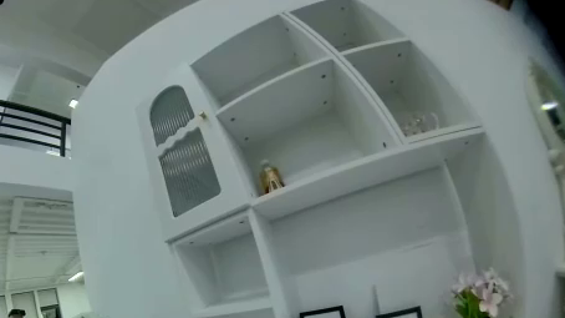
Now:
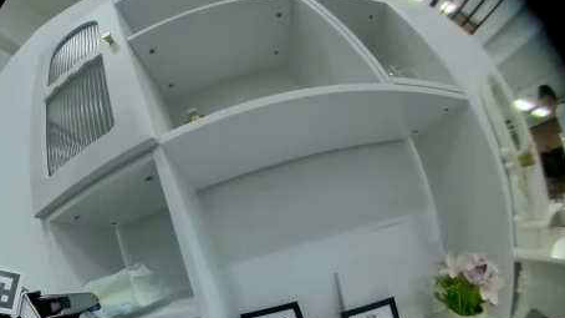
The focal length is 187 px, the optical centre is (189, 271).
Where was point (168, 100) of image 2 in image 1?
[245, 149]
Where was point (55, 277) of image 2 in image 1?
[179, 283]
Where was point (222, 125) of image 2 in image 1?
[287, 193]
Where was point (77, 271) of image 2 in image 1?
[191, 278]
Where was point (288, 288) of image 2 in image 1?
[336, 295]
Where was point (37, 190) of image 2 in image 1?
[166, 225]
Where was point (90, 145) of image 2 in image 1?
[205, 201]
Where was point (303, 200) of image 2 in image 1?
[349, 228]
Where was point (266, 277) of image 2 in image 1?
[320, 286]
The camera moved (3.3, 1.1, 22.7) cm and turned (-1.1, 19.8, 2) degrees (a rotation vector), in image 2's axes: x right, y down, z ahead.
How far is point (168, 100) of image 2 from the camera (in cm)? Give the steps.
Same point in image 1: (245, 149)
Lens distortion: too large to triangulate
Depth by eye ≈ 44.5 cm
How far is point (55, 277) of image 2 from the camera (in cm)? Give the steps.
Same point in image 1: (179, 283)
Lens distortion: too large to triangulate
Depth by eye ≈ 33.5 cm
